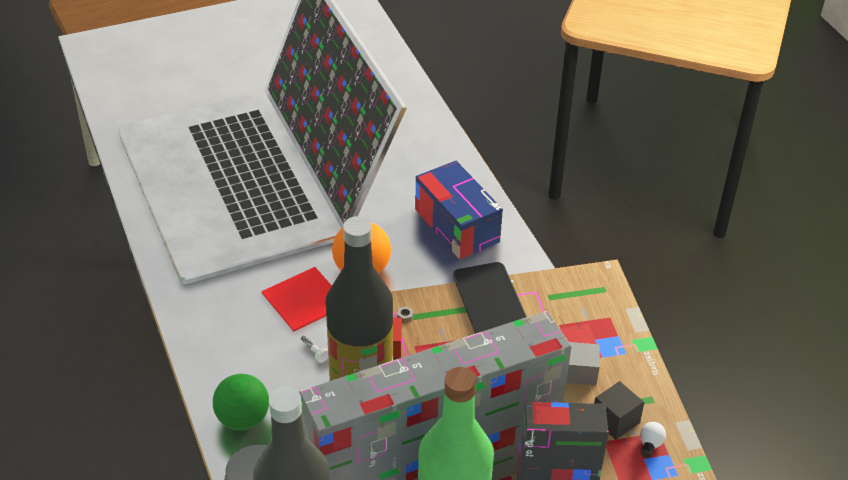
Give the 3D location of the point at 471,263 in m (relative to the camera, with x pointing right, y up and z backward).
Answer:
(0.065, -0.032, -1.774)

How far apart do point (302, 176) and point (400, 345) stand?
1.216ft

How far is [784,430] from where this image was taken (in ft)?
8.23

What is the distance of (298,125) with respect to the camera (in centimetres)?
192.1

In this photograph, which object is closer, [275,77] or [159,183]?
[159,183]

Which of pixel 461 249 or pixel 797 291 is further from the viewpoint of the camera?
pixel 797 291

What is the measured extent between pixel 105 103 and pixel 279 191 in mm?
358

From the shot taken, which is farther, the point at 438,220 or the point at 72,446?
the point at 72,446

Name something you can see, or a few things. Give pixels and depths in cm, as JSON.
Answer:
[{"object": "laptop", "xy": [270, 153], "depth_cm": 191.5}, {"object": "phone", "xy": [488, 296], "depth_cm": 171.7}]

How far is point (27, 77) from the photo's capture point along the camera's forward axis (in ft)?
10.74

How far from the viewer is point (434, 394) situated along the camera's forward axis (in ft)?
4.43

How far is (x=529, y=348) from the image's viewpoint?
4.572 feet

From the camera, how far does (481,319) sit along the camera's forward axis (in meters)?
1.69

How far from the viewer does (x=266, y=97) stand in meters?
2.01

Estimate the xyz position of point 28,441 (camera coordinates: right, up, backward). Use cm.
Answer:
(-74.9, -38.1, -245.9)

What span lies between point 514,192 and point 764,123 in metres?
0.68

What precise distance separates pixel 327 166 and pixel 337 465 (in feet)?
1.94

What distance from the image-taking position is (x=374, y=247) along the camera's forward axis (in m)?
1.70
